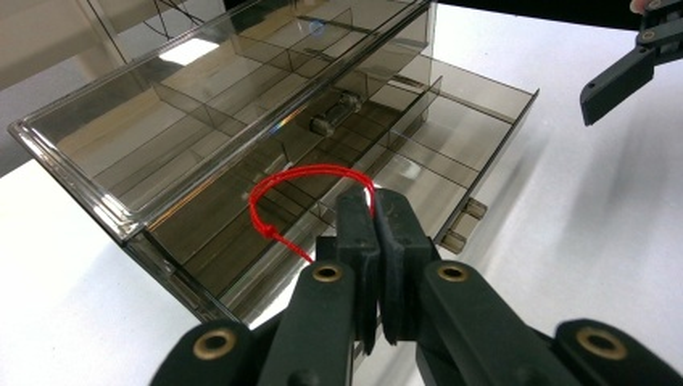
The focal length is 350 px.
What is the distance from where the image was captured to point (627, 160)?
0.26 metres

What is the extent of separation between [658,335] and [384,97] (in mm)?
247

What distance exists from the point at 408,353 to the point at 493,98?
180 mm

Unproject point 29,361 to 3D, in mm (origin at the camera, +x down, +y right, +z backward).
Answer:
(101, -186, -208)

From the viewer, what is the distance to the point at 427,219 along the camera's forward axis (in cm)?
24.6

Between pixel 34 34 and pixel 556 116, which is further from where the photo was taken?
pixel 34 34

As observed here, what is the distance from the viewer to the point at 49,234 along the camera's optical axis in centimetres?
27.3

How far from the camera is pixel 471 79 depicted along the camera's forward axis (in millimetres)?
248

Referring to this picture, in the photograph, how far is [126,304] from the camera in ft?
0.74

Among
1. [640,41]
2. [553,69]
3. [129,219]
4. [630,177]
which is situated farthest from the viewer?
[553,69]

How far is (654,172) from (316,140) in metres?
0.25

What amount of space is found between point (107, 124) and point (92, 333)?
0.13 metres

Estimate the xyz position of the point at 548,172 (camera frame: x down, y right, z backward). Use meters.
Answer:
(-0.015, 0.156, -0.263)

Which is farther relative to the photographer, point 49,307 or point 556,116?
point 556,116

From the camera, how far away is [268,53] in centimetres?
25.0

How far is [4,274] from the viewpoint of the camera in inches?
9.92

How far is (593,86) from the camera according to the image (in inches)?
7.62
